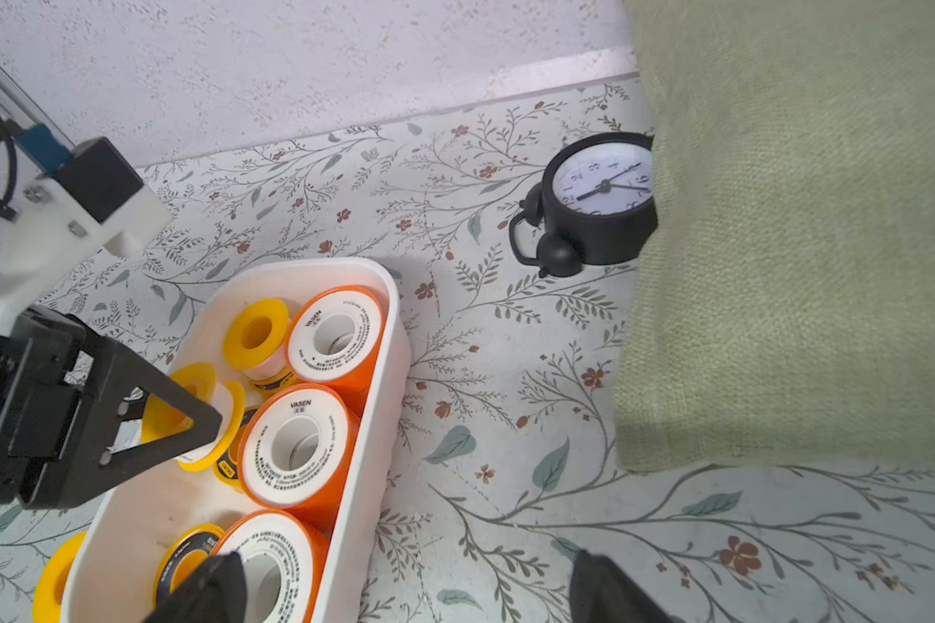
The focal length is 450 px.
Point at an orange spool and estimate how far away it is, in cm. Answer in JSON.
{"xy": [338, 328], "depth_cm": 31.2}
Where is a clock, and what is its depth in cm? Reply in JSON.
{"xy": [590, 200], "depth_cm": 31.6}
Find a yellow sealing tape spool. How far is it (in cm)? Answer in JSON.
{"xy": [49, 591], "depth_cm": 29.6}
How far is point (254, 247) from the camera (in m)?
0.476
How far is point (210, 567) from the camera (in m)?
0.088
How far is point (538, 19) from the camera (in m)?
0.449
